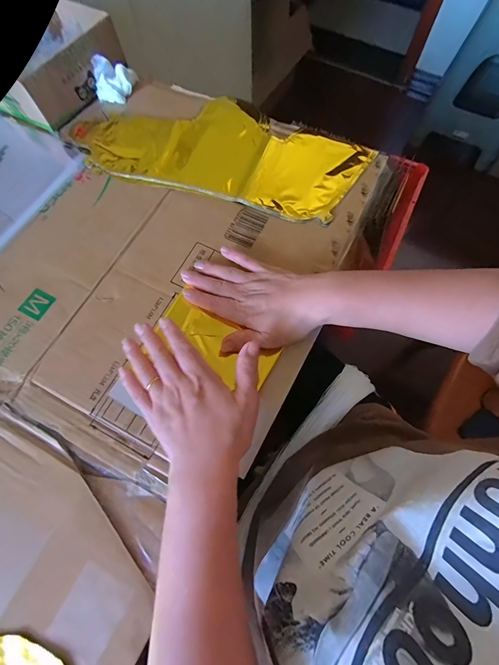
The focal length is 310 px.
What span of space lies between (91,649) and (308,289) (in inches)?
14.35

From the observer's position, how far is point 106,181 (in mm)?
439

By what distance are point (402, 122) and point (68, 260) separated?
6.012 feet

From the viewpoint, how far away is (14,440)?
320 millimetres

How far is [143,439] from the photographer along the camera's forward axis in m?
0.321

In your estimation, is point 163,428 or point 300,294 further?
point 300,294

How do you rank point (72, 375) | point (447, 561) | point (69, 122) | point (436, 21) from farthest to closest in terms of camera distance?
point (436, 21) → point (69, 122) → point (72, 375) → point (447, 561)

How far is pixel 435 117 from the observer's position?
149.2cm

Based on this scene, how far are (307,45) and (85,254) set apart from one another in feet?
5.560

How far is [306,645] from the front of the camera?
0.199 meters

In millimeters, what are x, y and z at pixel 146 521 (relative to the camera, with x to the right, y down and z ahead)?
(-97, 179, 297)

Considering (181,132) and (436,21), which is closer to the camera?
(181,132)

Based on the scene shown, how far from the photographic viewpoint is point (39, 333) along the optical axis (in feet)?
1.184

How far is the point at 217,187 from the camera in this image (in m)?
0.432

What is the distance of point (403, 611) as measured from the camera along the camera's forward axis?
17.3cm

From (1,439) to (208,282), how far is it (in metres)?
0.269

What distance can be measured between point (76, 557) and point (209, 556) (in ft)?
0.487

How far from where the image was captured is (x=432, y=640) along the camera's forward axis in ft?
0.524

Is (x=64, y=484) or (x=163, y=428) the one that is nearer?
(x=163, y=428)

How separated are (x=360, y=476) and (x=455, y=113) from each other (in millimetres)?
1813

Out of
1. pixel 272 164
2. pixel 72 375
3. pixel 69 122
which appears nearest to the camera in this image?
pixel 72 375

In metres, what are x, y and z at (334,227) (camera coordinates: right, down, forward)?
(0.111, -0.137, 0.409)

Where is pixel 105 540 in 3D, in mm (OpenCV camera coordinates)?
(-132, 189, 286)
